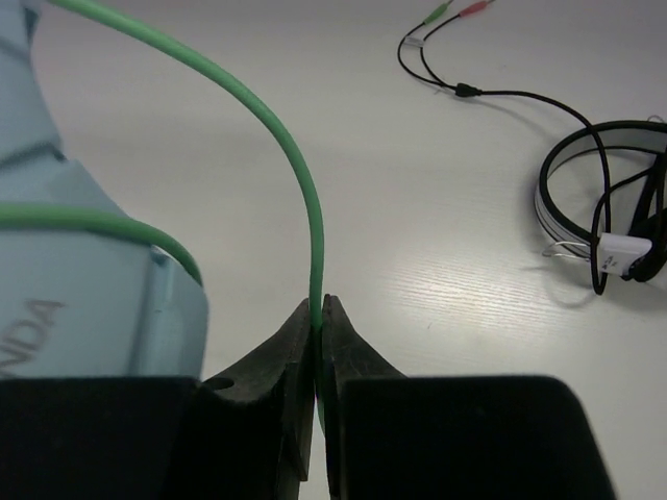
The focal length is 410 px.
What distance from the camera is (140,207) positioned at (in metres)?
0.459

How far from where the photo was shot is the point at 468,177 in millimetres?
421

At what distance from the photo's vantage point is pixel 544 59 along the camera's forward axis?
18.01 inches

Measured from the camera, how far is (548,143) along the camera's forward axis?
422 millimetres

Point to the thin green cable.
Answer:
(289,144)

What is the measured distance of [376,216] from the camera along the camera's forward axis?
41.9cm

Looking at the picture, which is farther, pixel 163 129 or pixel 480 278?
pixel 163 129

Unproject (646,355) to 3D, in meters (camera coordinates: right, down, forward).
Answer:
(0.262, 0.087, 0.343)

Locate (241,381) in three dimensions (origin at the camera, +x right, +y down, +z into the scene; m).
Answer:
(-0.017, 0.024, 0.075)

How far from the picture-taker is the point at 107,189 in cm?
47.3

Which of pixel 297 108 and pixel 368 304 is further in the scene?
pixel 297 108

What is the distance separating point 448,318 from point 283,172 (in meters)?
0.230

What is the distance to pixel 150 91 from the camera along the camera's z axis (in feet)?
1.696

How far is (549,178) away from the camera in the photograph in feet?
1.341

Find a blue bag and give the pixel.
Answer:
(84, 261)

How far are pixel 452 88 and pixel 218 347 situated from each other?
369 mm

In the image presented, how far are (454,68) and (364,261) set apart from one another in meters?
0.255

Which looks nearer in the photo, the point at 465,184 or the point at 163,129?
the point at 465,184

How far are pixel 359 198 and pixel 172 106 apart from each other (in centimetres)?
26.7
